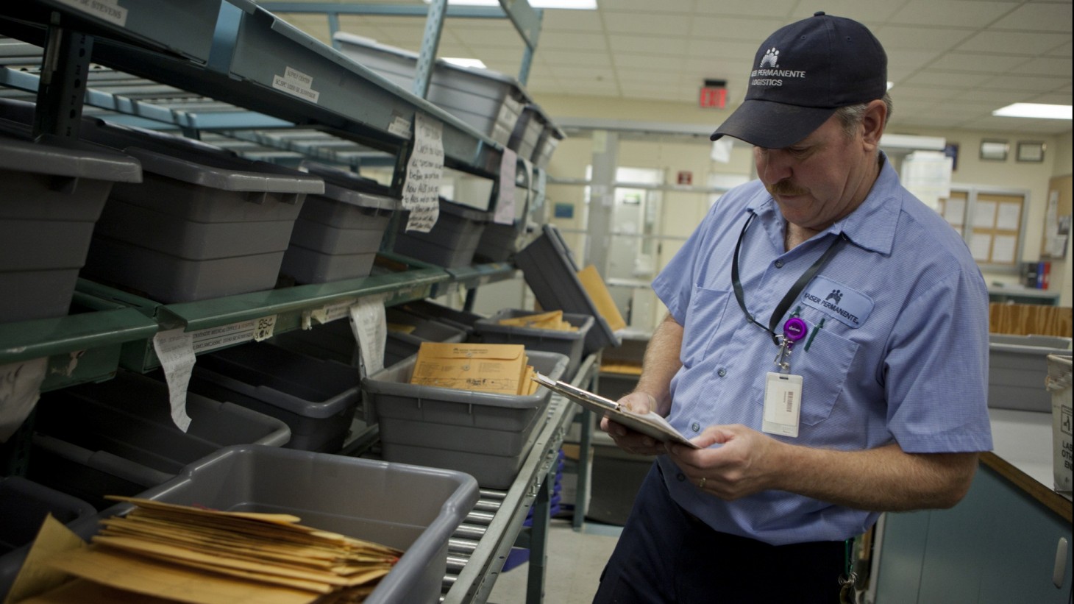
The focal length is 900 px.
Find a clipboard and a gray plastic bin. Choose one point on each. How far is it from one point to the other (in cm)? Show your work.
Clipboard: at (616, 412), depth ~ 127.2 cm
Gray plastic bin: at (131, 436), depth ~ 151.2 cm
Gap across the image ~ 79.3 cm
Depth gap = 151.2 - 127.2 = 24.0 cm
Straight-line distance = sqrt(gap across the image**2 + depth gap**2) = sqrt(79.3**2 + 24.0**2) = 82.9 cm
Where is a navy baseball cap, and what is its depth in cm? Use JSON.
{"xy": [807, 81], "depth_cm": 136.9}
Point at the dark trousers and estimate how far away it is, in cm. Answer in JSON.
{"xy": [709, 562], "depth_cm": 149.3}
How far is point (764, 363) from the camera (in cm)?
145.3
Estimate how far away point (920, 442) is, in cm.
131.4
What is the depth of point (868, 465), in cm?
133.5
